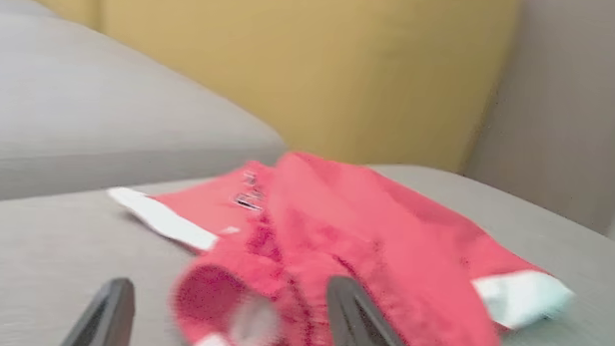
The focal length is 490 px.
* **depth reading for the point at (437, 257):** 284 millimeters
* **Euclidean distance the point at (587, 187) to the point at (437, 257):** 675 millimeters
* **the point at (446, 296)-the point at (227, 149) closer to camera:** The point at (446, 296)
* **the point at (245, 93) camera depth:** 946 millimeters
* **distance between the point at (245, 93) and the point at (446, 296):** 749 millimeters
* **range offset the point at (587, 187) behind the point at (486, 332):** 615 millimeters
